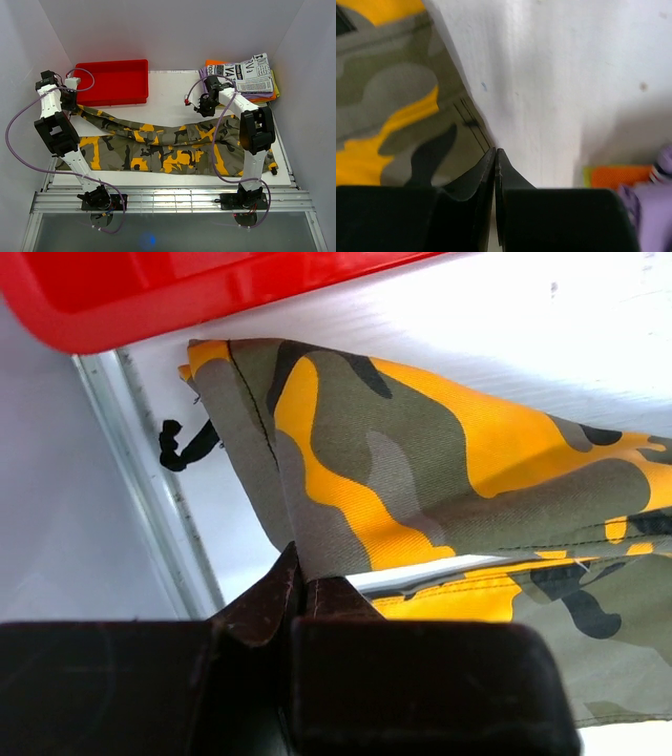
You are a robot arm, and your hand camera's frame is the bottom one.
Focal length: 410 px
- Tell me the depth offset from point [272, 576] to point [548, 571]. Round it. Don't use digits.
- sixteen centimetres
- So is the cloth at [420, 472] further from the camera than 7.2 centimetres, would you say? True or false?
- true
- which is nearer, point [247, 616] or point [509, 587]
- point [247, 616]
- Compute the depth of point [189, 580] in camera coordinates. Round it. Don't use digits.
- twenty-eight centimetres
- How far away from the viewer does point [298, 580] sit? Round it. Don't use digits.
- eleven centimetres
